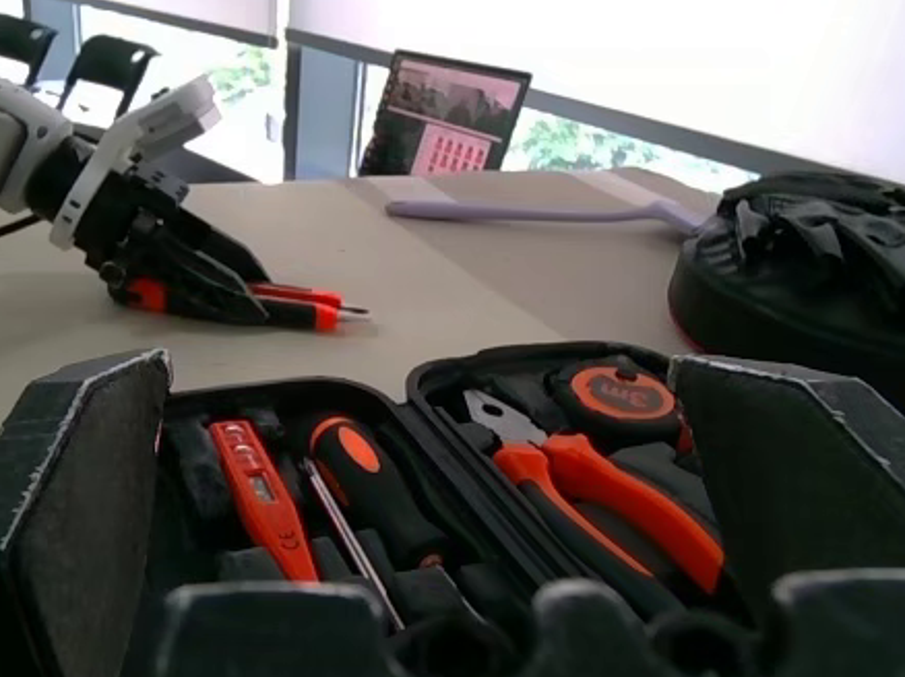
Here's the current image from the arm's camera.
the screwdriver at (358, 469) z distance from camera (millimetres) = 293
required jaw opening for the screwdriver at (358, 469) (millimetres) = 22
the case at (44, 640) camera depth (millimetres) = 61
